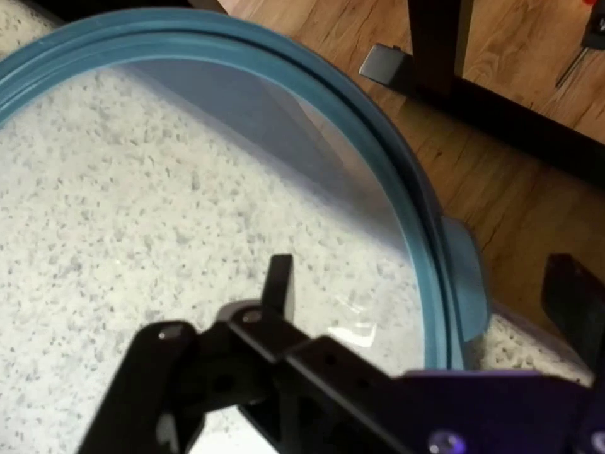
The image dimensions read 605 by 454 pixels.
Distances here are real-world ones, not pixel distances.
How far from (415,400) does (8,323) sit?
23.4 cm

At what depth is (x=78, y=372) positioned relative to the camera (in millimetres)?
228

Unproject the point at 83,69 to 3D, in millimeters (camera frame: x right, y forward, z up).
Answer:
(-107, 237, 78)

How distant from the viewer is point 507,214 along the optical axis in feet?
3.187

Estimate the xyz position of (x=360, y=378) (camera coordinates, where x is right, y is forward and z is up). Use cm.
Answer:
(1.1, 8.6, -2.8)

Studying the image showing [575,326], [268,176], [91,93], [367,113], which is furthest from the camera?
[91,93]

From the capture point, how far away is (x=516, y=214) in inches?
38.06

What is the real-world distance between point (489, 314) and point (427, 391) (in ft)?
0.323

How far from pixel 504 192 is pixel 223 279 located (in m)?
0.905

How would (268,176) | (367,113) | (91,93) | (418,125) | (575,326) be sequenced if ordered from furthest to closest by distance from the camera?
1. (418,125)
2. (91,93)
3. (268,176)
4. (367,113)
5. (575,326)

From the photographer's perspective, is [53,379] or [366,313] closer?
[366,313]

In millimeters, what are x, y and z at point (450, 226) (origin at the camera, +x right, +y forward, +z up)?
(57, 175, 0)

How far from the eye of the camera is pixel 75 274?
0.235 metres

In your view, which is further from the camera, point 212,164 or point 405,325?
point 212,164

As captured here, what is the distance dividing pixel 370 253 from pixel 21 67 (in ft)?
0.623

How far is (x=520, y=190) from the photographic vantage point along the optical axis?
969 millimetres

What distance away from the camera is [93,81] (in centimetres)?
24.5

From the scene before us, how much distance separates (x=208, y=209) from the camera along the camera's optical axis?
220 mm

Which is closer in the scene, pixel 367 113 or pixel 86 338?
pixel 367 113

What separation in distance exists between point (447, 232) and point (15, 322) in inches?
8.40

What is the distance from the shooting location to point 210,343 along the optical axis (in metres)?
0.115

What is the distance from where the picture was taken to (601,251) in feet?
3.010

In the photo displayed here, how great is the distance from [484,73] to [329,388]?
1.093 metres
